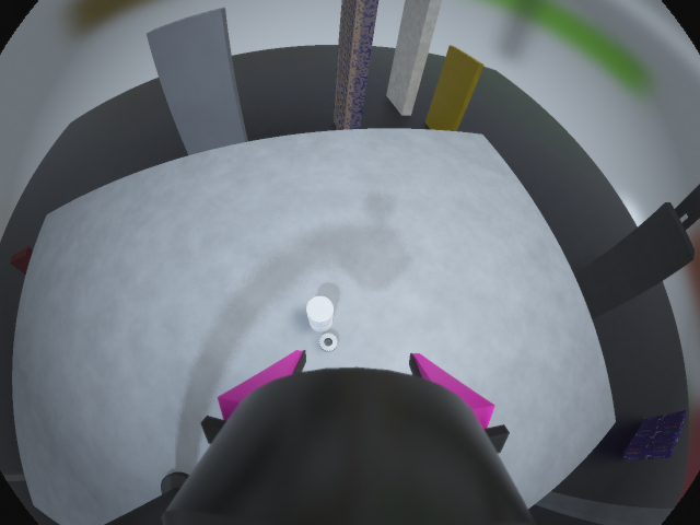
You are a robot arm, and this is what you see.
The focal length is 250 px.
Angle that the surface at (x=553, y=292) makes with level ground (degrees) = 0
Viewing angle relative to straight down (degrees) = 28
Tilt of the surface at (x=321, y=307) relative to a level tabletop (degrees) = 0
